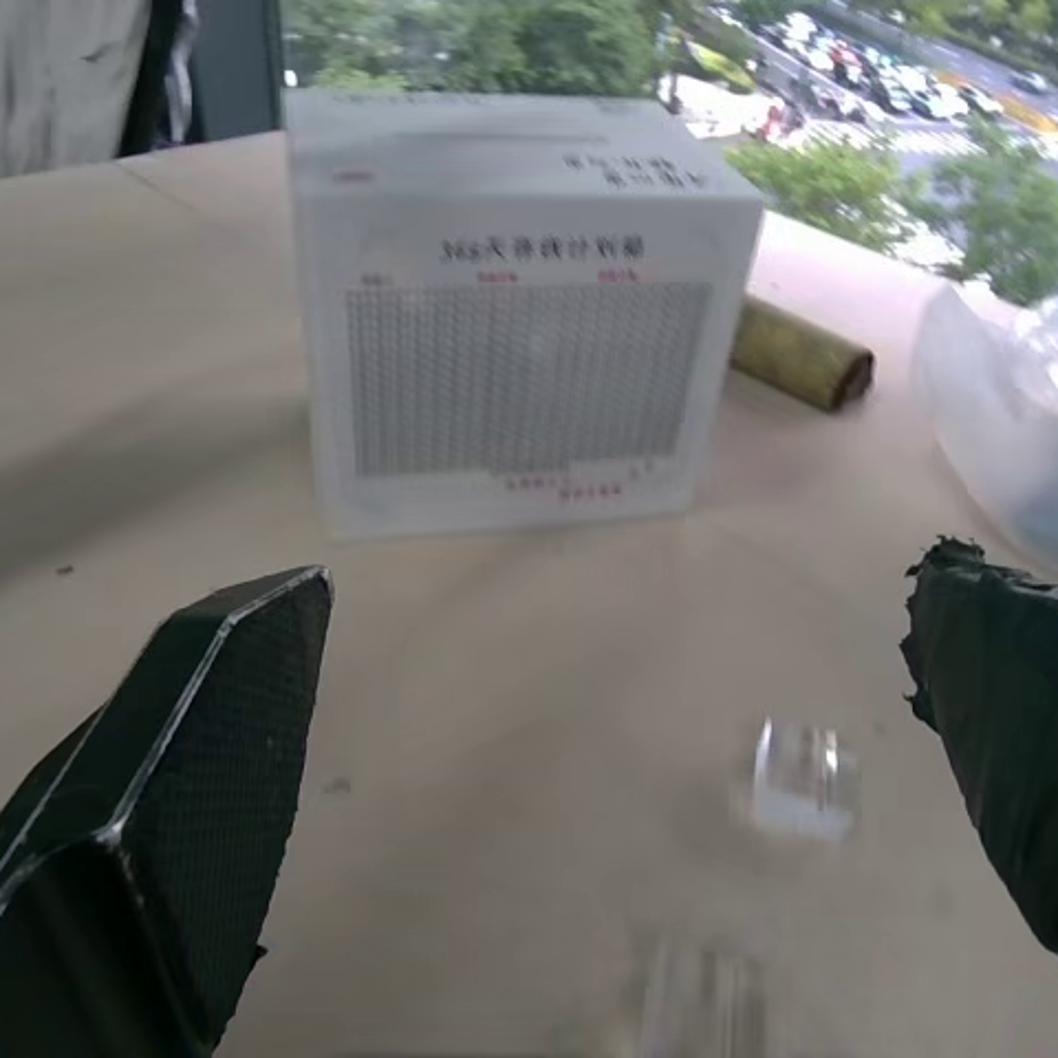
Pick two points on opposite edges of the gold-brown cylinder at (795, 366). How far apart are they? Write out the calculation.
Physical size: about 4.1 cm
Edges: (784, 392), (815, 324)
Size in the image = sqrt((815 - 784)^2 + (392 - 324)^2) = 75 px
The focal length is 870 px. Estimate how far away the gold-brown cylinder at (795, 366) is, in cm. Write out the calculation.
Distance = focal length * physical size / size in the image = 870 * 4.1 / 75 = 47.6 cm
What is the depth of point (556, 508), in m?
0.360
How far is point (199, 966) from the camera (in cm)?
6.6
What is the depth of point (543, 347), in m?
0.316
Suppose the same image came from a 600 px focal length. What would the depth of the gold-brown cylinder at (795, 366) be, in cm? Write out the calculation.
Distance = focal length * physical size / size in the image = 600 * 4.1 / 75 = 32.8 cm
